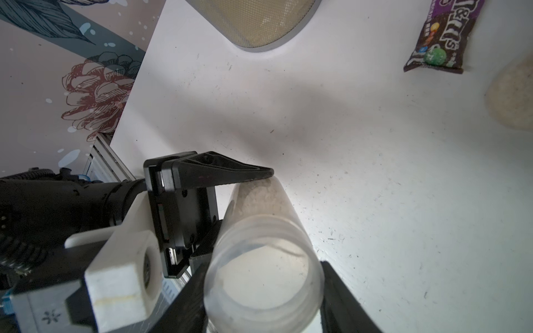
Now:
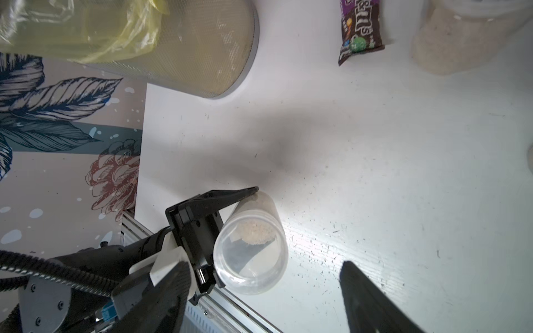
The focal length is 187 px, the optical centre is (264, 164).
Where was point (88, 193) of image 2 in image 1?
[61, 97]
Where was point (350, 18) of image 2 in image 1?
[438, 23]
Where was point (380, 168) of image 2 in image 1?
[401, 195]
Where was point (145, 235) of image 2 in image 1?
[118, 169]
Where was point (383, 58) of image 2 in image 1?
[454, 82]
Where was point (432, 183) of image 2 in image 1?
[449, 229]
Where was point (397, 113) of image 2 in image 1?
[443, 146]
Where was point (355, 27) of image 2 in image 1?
[440, 36]
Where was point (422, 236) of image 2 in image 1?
[417, 274]
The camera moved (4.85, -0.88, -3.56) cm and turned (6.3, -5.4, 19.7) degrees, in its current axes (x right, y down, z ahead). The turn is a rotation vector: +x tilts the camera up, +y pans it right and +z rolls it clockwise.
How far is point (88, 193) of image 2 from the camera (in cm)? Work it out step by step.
In image 1: (61, 97)
Lens distortion: small
Corrected for the turn = (61, 97) rotated by (-6.3, 5.4, -19.7) degrees = (92, 185)
Disparity in y = 185 - 193 = -8 px, too small to triangulate
Depth by eye ≈ 56.7 cm
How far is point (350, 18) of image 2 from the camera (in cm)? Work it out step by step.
In image 1: (438, 23)
Lens distortion: small, but non-square pixels can throw off triangulation
Depth by eye ≈ 26.5 cm
